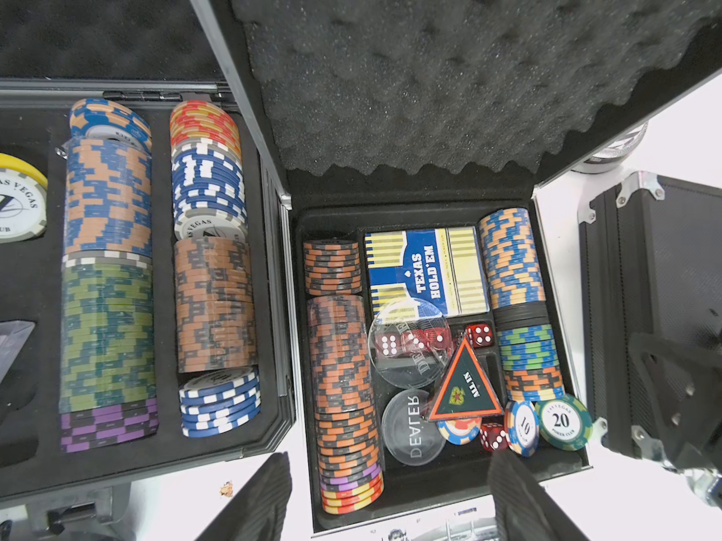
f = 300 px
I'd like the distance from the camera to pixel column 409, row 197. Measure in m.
roughly 0.218 metres

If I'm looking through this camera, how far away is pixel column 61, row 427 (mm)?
roughly 145 millimetres

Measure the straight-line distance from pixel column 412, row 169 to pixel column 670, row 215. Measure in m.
roughly 0.210 metres

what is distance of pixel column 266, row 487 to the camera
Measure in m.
roughly 0.073 metres

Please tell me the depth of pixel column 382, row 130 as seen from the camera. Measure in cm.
roughly 16.7 centimetres

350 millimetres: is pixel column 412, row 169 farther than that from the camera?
no

